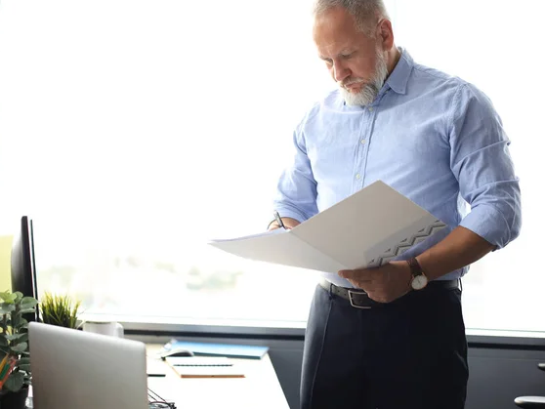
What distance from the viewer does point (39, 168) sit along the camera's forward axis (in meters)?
2.92

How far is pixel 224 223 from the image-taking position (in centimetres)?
284

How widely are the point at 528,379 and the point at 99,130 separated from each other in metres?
1.97

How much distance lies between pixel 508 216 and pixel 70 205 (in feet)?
6.19

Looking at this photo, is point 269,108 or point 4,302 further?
point 269,108

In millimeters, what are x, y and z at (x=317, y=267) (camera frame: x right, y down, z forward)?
(106, 149, 1607)

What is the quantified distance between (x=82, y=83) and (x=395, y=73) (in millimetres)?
1530

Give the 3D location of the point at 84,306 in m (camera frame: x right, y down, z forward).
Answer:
(-0.79, 0.43, 2.89)

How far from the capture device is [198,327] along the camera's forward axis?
2.72 metres

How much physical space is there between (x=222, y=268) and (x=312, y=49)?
3.19ft

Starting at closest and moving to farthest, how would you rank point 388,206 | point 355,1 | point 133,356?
point 133,356 < point 388,206 < point 355,1

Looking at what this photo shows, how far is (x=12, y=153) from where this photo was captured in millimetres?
2931

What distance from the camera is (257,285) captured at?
9.29 ft

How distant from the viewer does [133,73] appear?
2.88 meters

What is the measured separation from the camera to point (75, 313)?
2.05 meters

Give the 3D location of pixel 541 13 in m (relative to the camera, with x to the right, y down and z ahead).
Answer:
(1.04, -0.74, 2.65)

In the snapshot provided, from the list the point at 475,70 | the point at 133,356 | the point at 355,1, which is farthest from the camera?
the point at 475,70

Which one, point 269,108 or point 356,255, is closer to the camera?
point 356,255

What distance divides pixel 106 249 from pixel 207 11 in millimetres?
1075

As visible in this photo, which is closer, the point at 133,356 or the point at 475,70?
the point at 133,356

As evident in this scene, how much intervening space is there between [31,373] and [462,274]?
1117mm

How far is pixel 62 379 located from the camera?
122 cm

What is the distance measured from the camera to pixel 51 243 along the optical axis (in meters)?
2.91
